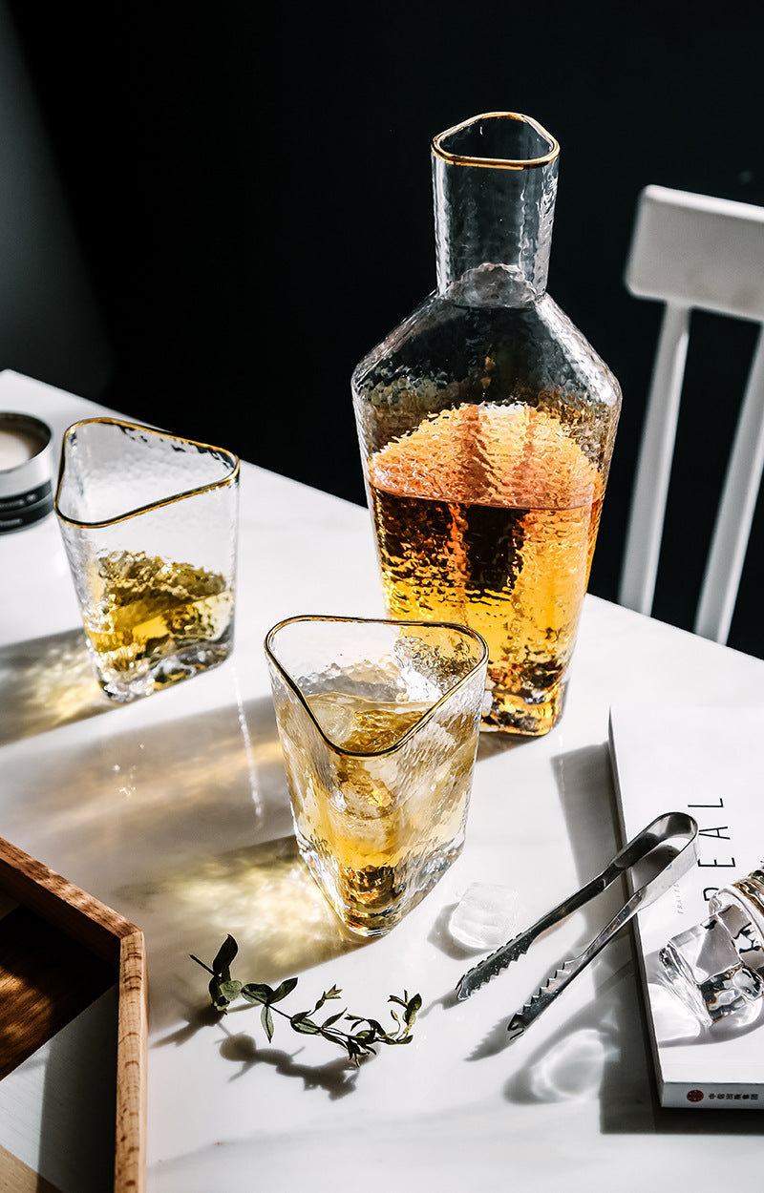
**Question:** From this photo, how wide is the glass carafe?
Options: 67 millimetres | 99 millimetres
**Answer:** 99 millimetres

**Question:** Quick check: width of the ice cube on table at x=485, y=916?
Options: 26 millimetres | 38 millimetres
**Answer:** 26 millimetres

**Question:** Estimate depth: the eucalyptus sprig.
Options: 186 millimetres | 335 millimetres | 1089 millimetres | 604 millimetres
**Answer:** 604 millimetres

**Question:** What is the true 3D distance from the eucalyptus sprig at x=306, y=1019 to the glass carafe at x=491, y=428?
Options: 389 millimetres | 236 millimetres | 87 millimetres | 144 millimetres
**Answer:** 236 millimetres

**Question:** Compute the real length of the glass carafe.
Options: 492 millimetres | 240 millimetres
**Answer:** 240 millimetres

